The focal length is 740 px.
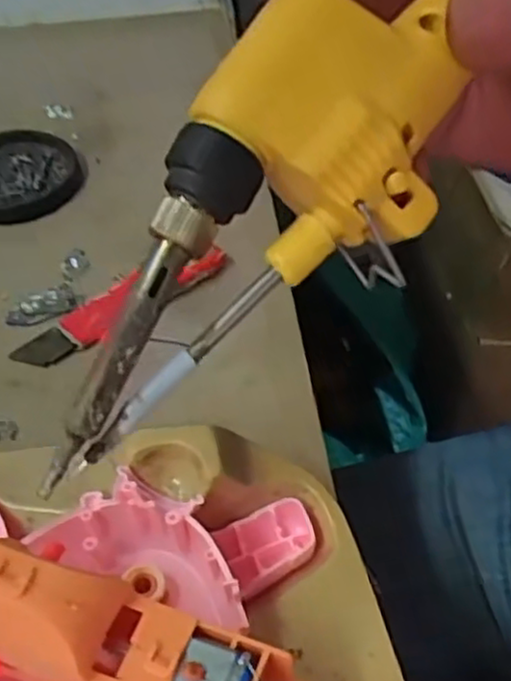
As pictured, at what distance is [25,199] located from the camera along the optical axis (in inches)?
15.46

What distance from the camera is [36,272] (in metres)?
0.368

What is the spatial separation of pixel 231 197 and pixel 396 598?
24.1 centimetres

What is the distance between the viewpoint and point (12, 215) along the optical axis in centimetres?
38.9

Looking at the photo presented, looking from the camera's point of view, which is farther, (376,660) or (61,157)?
(61,157)

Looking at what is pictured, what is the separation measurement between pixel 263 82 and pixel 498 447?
0.923 ft

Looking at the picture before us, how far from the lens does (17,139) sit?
424 millimetres

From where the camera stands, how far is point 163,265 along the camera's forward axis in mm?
155

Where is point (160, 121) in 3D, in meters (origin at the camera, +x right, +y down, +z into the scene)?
(-0.056, -0.125, 0.460)

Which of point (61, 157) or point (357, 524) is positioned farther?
point (61, 157)

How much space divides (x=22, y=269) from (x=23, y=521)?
0.181 metres

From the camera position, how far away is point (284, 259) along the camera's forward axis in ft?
0.530

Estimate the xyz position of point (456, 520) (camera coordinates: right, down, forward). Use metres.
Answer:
(0.098, 0.088, 0.350)

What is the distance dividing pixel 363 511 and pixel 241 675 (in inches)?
8.45

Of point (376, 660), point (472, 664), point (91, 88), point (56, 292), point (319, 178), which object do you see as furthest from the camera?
point (91, 88)

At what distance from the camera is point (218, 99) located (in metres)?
0.155

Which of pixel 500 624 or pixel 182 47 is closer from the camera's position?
pixel 500 624

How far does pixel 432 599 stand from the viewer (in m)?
0.331

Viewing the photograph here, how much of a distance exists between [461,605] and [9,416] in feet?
0.714

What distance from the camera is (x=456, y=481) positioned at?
1.216 ft

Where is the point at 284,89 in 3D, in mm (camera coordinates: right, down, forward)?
(6, -49, 158)

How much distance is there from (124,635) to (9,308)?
22.1cm

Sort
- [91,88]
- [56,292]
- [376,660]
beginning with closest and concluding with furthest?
[376,660], [56,292], [91,88]
